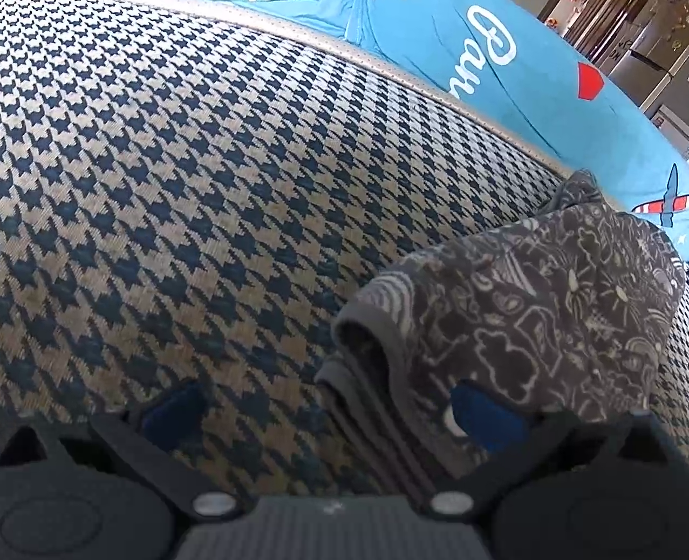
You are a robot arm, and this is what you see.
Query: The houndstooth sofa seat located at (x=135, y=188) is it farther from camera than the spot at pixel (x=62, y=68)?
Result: No
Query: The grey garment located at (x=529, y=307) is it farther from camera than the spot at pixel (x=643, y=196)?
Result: No
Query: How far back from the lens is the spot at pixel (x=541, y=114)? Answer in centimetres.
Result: 47.3 centimetres
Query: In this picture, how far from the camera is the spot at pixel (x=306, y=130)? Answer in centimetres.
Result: 29.0 centimetres
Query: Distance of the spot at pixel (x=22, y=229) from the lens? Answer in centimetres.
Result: 15.1 centimetres
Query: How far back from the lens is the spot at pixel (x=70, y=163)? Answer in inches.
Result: 7.3 inches
